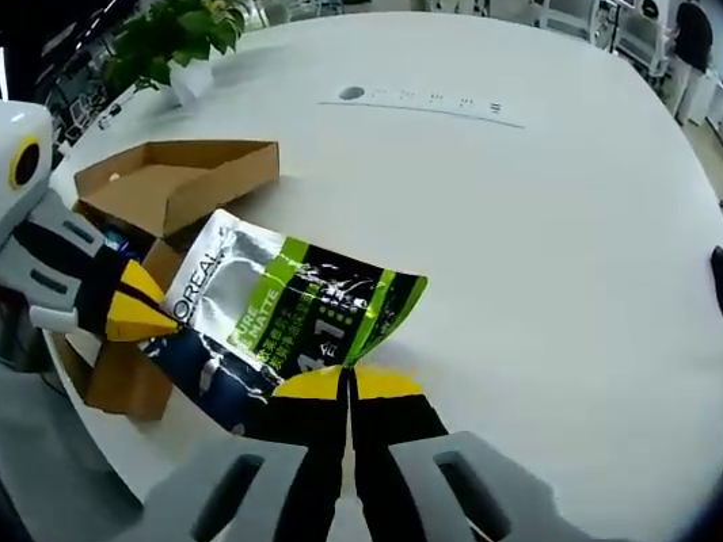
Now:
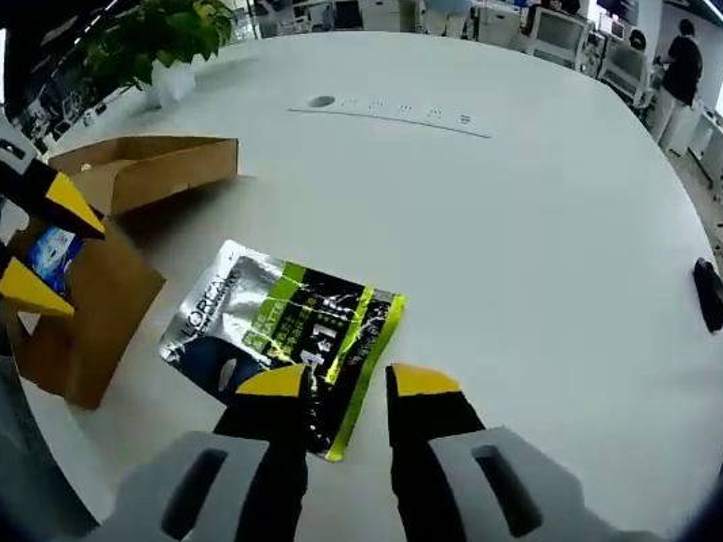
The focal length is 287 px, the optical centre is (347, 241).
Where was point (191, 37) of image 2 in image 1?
[206, 34]
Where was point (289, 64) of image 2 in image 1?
[309, 53]
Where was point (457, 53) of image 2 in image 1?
[475, 33]
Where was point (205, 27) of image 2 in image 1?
[219, 23]
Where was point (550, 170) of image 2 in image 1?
[577, 158]
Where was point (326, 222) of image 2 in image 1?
[375, 222]
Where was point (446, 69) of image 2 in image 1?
[469, 52]
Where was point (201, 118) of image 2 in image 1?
[228, 116]
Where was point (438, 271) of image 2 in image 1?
[482, 266]
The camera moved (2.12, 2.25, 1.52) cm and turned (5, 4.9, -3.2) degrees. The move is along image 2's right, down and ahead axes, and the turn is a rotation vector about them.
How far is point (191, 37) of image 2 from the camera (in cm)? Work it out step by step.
In image 1: (206, 34)
Lens distortion: too large to triangulate
Depth by eye ≈ 43.0 cm
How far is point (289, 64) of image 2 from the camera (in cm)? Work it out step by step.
In image 1: (309, 53)
Lens distortion: too large to triangulate
Depth by eye ≈ 56.7 cm
